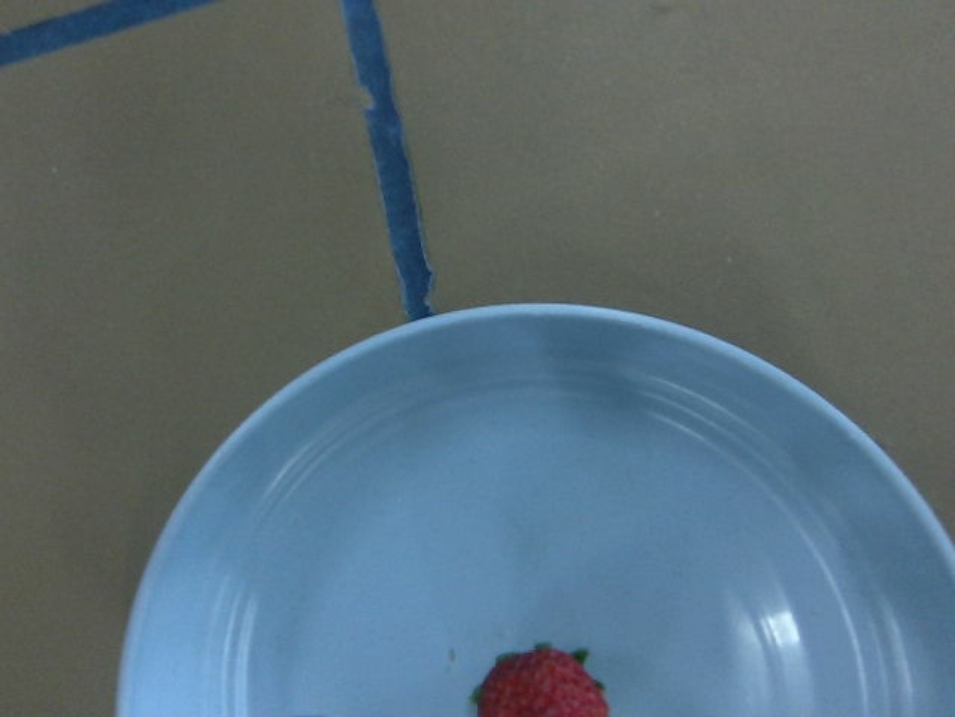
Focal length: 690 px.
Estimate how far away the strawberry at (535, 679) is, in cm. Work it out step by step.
Physical size ≈ 2.8 cm
Edges: (484, 679), (596, 679)
Size in the image = 596 − 484 = 112 px
Distance = focal length × physical size / size in the image = 690 × 2.8 / 112 = 17.2 cm
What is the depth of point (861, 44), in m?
0.176
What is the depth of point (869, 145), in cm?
17.4
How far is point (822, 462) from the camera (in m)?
0.161
